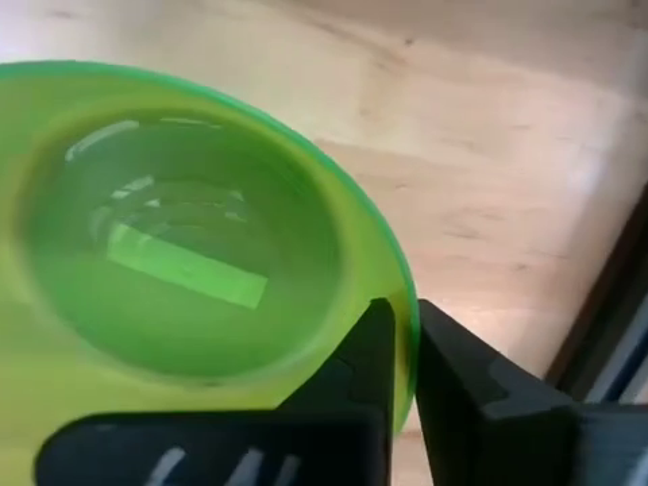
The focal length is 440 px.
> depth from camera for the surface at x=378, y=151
4.8 inches
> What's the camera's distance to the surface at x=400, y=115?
4.6 inches
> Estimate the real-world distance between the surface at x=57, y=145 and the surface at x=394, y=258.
3.6 inches
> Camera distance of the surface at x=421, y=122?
4.6 inches
